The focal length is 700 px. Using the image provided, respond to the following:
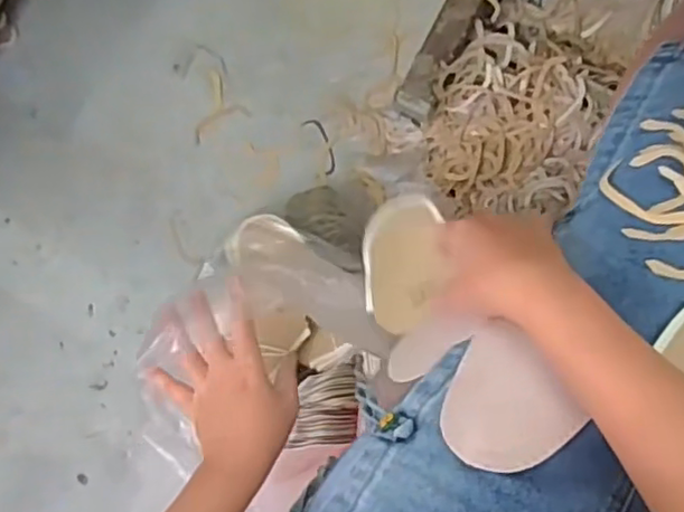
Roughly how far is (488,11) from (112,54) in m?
0.574

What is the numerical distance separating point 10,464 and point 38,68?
623 mm

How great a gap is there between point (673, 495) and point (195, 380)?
343 mm

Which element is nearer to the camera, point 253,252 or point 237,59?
point 253,252

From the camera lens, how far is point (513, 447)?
0.405 meters

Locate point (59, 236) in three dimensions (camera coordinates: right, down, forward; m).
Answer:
(-0.436, -0.029, 1.082)

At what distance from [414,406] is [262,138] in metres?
0.682

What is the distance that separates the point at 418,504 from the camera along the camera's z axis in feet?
1.344

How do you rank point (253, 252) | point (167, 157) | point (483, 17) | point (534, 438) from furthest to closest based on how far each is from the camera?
point (167, 157)
point (483, 17)
point (253, 252)
point (534, 438)

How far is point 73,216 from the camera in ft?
3.580

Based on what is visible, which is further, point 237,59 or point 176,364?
point 237,59

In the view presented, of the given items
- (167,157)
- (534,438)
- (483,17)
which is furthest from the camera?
(167,157)

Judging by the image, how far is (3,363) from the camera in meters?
1.075

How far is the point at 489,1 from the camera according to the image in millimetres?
962

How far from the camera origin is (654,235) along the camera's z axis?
455mm

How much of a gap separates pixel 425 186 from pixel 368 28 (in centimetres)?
25.2

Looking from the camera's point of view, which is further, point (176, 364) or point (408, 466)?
point (176, 364)

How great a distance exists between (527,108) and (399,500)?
0.692m

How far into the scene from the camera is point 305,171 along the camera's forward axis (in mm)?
1043

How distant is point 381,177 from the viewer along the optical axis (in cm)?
99.8

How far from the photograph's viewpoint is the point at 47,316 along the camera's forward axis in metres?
1.066

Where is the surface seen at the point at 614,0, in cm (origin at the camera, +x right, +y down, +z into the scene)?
(38.1, -35.6, 99.4)

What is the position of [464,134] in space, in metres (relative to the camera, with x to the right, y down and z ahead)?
(0.175, -0.173, 1.010)
